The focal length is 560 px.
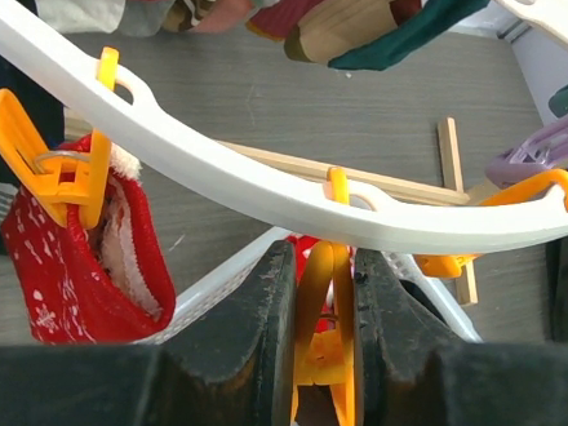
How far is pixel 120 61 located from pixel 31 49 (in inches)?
21.53

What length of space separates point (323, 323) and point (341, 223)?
30mm

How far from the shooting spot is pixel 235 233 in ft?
2.029

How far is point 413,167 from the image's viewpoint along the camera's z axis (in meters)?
0.769

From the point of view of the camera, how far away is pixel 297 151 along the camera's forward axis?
0.697m

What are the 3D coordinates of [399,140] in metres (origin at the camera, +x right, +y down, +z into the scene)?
(0.165, -0.104, 0.778)

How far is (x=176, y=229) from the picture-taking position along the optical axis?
0.589 metres

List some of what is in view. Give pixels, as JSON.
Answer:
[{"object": "hanger", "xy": [208, 167]}]

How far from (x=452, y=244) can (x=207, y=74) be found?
590 mm

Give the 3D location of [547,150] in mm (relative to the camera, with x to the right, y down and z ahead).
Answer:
(93, -22, 188)

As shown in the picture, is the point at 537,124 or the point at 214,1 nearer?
the point at 214,1

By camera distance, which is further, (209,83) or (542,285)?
(542,285)

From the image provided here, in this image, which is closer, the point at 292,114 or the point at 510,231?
the point at 510,231

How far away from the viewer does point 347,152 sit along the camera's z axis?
2.393ft

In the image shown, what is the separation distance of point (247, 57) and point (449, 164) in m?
0.320

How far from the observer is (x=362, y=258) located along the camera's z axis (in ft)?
0.420

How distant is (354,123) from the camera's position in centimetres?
75.2

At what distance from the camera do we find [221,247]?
1.991ft
